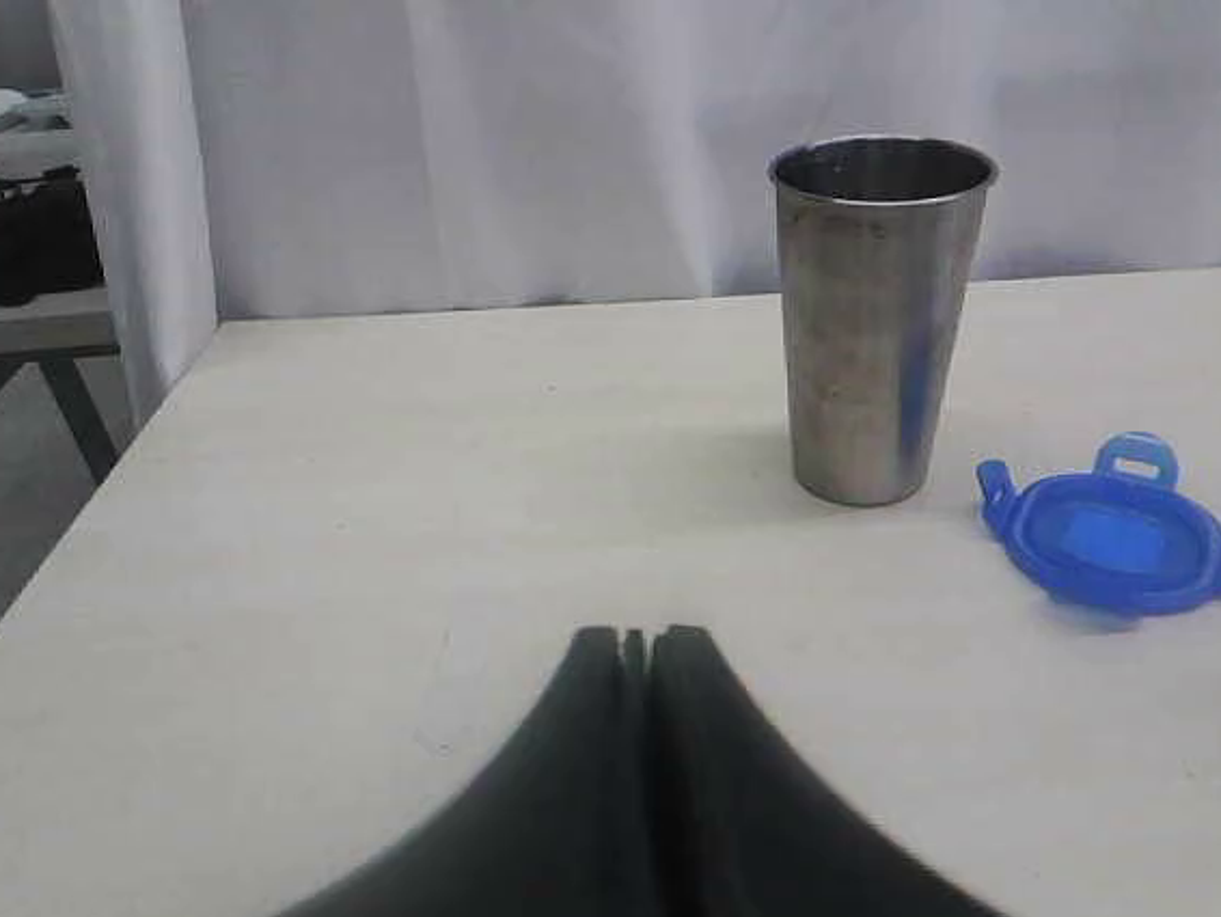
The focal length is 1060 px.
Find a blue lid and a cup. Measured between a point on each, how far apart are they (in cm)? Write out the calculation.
Blue lid: pixel (1122, 534), depth ~ 43.6 cm
Cup: pixel (879, 318), depth ~ 41.9 cm
Difference across the image ~ 13.4 cm
Depth difference = 43.6 - 41.9 = 1.7 cm
Straight-line distance = sqrt(difference across the image**2 + depth difference**2) = sqrt(13.4**2 + 1.7**2) = 13.5 cm
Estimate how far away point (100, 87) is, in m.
0.560
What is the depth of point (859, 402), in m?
0.443
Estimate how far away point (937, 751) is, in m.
0.350
